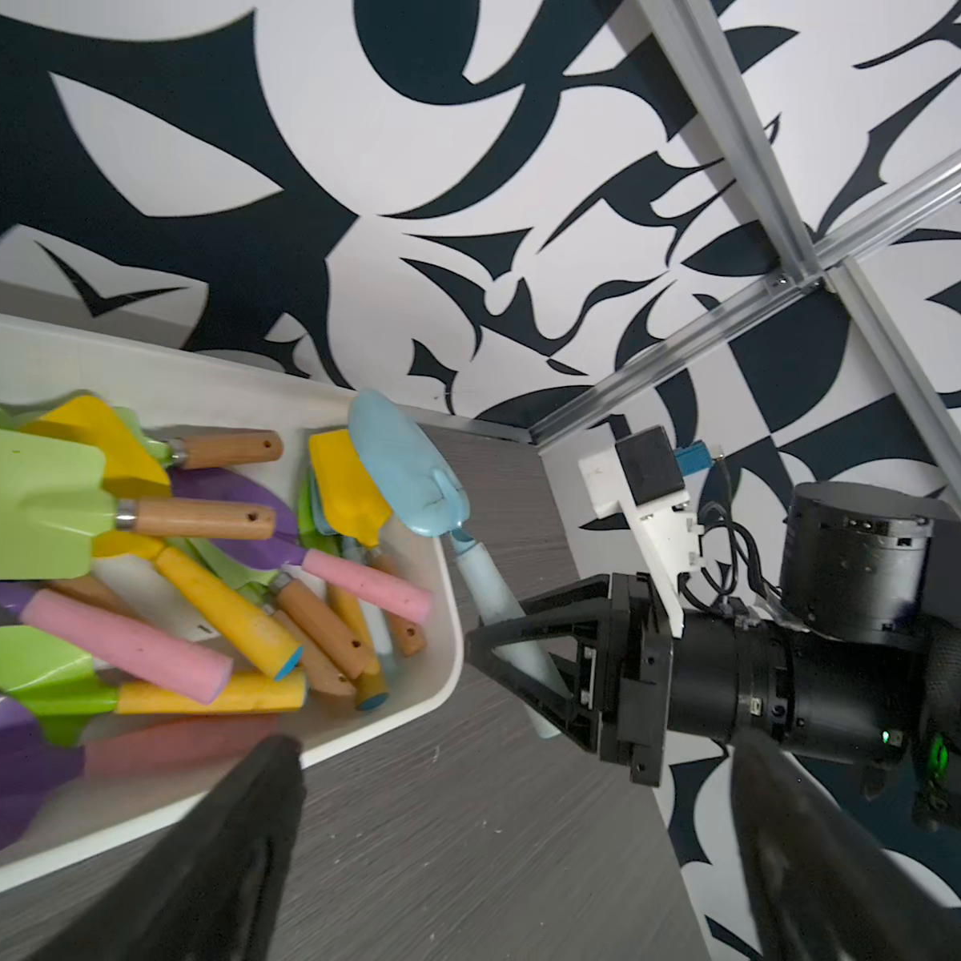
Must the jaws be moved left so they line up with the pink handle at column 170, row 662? Yes.
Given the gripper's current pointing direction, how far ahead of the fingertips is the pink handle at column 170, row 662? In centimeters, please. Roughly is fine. 15 centimeters.
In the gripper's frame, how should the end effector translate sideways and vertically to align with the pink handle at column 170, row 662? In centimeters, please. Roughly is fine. 18 centimeters left, then 13 centimeters down.
